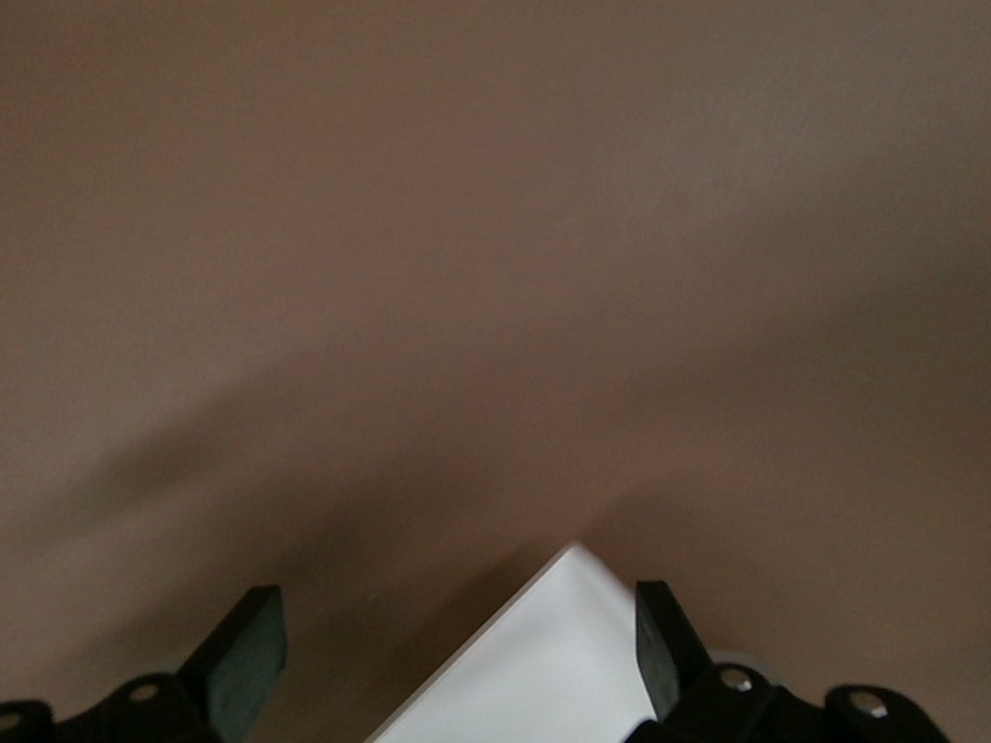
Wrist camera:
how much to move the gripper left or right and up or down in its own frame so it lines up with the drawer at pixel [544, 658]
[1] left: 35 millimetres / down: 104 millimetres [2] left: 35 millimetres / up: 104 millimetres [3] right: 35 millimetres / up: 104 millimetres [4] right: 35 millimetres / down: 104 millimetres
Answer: 4
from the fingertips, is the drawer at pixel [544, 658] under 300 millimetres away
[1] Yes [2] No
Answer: 1
